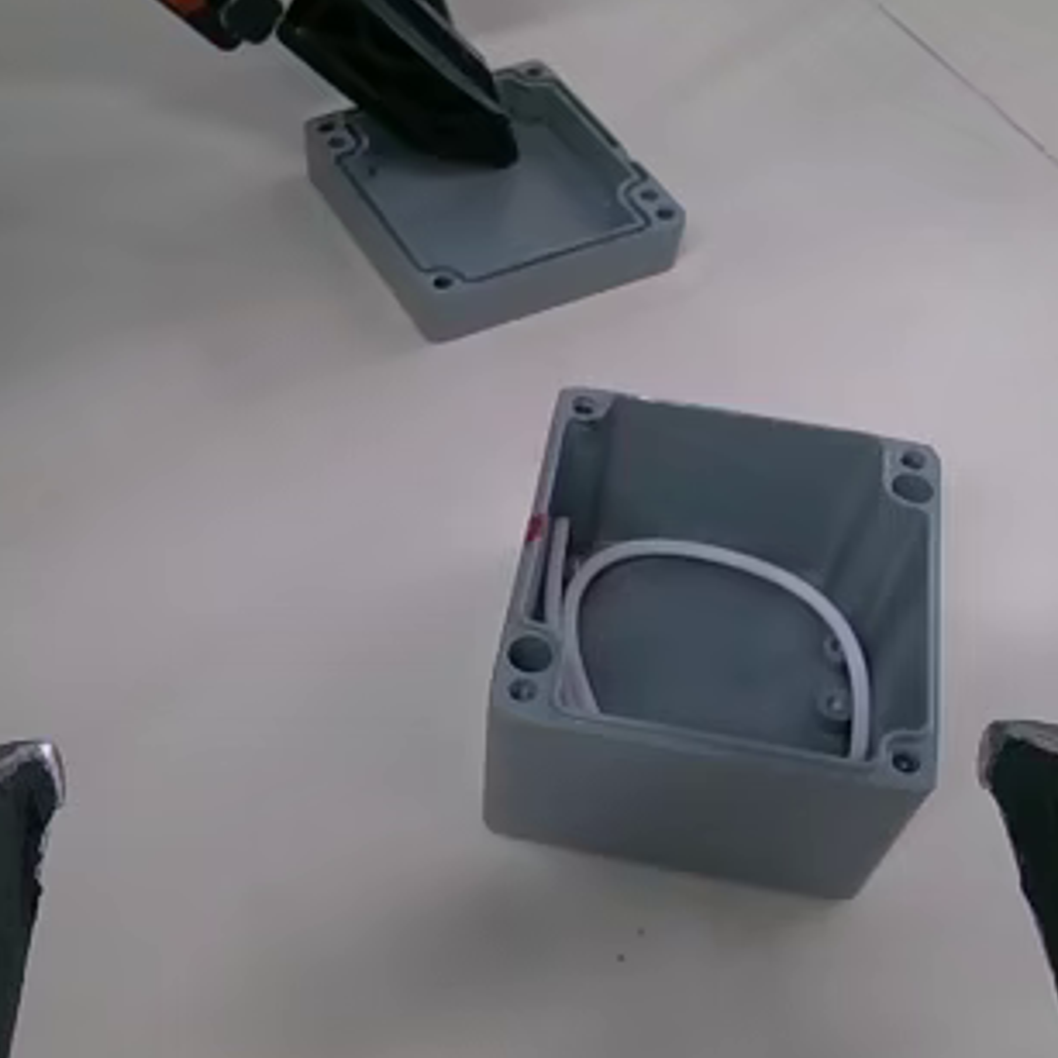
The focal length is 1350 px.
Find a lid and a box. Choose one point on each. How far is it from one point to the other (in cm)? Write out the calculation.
Lid: at (494, 201), depth ~ 35.8 cm
Box: at (718, 649), depth ~ 26.7 cm
Offset in the image plane ~ 12.9 cm
Depth offset = 35.8 - 26.7 = 9.1 cm
Straight-line distance = sqrt(offset in the image plane**2 + depth offset**2) = sqrt(12.9**2 + 9.1**2) = 15.8 cm
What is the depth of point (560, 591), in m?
0.253
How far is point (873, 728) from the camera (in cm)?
24.3
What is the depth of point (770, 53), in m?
0.397
